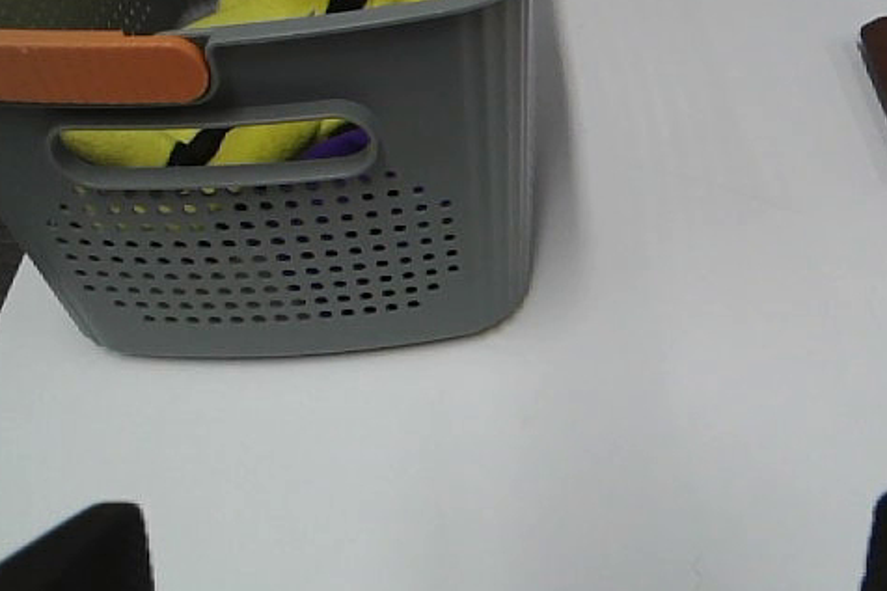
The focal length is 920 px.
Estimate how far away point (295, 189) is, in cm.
34.9
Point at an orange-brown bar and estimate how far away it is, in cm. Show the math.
Position in the image: (53, 64)
Edge pixels: (60, 102), (62, 30)
Size in the image = √((62 − 60)² + (102 − 30)²) = 72 px
Real size ≈ 2.3 cm
Depth = focal length × real size ÷ size in the image = 920 × 2.3 ÷ 72 = 29.4 cm
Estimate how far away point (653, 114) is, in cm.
54.0
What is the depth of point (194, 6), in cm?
60.5
